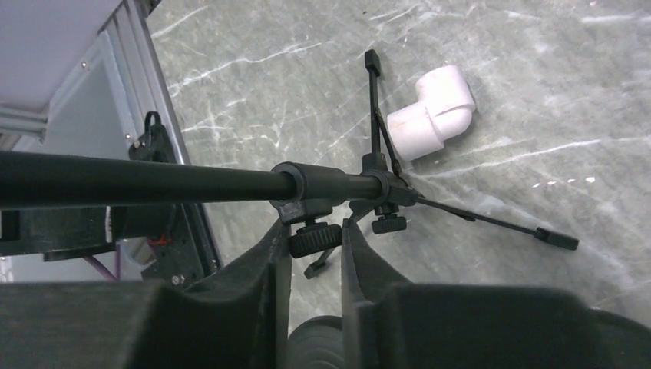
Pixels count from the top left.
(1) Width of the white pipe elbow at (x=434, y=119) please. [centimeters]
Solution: 5.7 centimeters
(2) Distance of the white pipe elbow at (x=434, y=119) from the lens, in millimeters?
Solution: 223 millimeters
